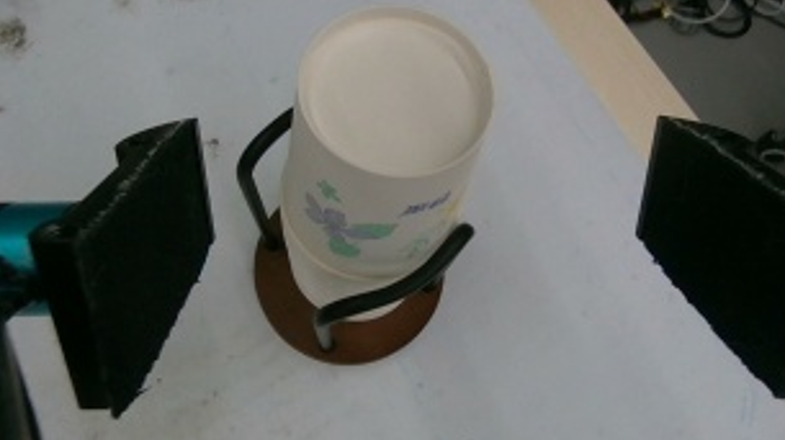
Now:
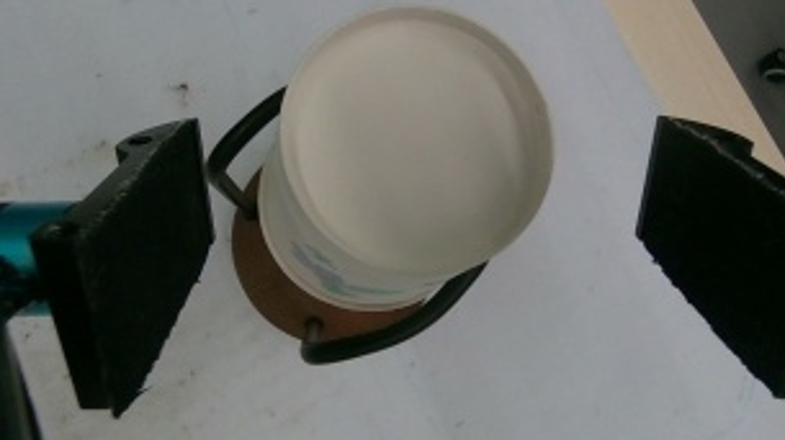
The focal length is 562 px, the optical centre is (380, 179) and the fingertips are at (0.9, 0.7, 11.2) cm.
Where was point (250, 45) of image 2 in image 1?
[271, 106]
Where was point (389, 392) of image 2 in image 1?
[399, 411]
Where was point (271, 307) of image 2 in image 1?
[289, 329]
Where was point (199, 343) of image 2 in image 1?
[221, 365]
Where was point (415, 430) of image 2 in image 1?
out of view
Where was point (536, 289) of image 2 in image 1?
[533, 312]
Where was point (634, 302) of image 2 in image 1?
[627, 325]
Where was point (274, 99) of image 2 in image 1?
[285, 116]
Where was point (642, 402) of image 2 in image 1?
[644, 422]
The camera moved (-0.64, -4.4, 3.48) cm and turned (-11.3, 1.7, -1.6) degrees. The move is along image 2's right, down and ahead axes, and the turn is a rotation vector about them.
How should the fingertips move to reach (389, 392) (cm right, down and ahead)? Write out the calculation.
In image 1: (399, 411)
Lens distortion: small
Without the rotation = (399, 411) rotated by (11.3, -1.7, 1.6) degrees = (377, 290)
Parallax in y = 290 - 392 = -102 px
Pixels from centre = 290 - 179 = 111 px
Depth = (focal length * move down - pixels from centre * move ahead) / parallax = (562 * (-4.4) - 111 * 3.48) / (-102) = (-2472.8 - 386.28) / (-102) = -2859.08 / (-102) = 28.0 cm
Right of the camera = (x - centre x) * depth / focal length = (389 - 380) * 28.0 / 562 = 0.4 cm
Down from the camera = (y - centre y) * depth / focal length = (392 - 179) * 28.0 / 562 = 10.6 cm
From the fingertips = (right, down, depth) - fingertips = (0.4, 10.6, 28.0) - (0.9, 0.7, 11.2) = (-0.5, 9.9, 16.8) cm
Is that point where the fingertips would close? no
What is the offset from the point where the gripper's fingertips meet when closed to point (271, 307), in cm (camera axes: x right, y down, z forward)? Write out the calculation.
In image 1: (289, 329)
Lens distortion: small
Without the rotation = (289, 329) rotated by (11.3, -1.7, 1.6) degrees = (272, 213)
Parallax in y = 213 - 307 = -94 px
Pixels from centre = 213 - 179 = 34 px
Depth = (focal length * move down - pixels from centre * move ahead) / parallax = (562 * (-4.4) - 34 * 3.48) / (-94) = (-2472.8 - 118.32) / (-94) = -2591.12 / (-94) = 27.6 cm
Right of the camera = (x - centre x) * depth / focal length = (271 - 380) * 27.6 / 562 = -5.4 cm
Down from the camera = (y - centre y) * depth / focal length = (307 - 179) * 27.6 / 562 = 6.3 cm
From the fingertips = (right, down, depth) - fingertips = (-5.4, 6.3, 27.6) - (0.9, 0.7, 11.2) = (-6.3, 5.6, 16.4) cm
Is that point where the fingertips would close? no
